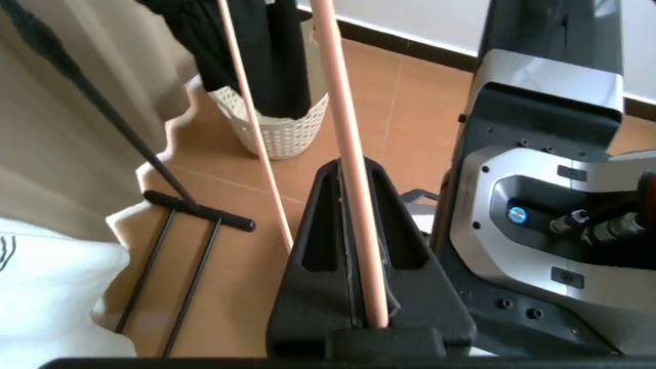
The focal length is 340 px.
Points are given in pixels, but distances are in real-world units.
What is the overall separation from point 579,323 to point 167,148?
128.4 cm

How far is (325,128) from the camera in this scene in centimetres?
133.2

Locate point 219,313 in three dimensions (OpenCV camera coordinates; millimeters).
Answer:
(-347, 417, 1045)

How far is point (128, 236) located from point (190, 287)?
28.1 centimetres

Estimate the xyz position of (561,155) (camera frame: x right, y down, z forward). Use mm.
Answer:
(249, -28, 359)

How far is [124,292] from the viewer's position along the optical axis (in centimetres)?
103.3

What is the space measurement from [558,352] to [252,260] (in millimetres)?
949

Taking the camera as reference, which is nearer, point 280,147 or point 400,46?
point 280,147

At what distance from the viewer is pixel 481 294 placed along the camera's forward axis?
311 mm

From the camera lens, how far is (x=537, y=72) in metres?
0.369

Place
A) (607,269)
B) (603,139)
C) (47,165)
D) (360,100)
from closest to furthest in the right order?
(607,269)
(603,139)
(47,165)
(360,100)

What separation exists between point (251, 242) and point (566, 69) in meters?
0.987

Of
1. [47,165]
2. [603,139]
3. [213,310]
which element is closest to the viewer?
[603,139]

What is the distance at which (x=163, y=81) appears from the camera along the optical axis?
3.623 feet

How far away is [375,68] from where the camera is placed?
1.481m

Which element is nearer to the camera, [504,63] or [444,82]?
[504,63]

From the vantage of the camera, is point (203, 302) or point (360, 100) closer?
point (203, 302)

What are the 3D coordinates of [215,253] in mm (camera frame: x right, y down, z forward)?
(-381, 243, 1111)

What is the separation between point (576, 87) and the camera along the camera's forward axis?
36.1 cm

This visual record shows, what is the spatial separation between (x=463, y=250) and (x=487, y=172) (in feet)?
0.275

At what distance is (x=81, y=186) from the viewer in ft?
2.972

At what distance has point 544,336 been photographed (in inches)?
11.56

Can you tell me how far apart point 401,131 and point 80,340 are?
1.180 m
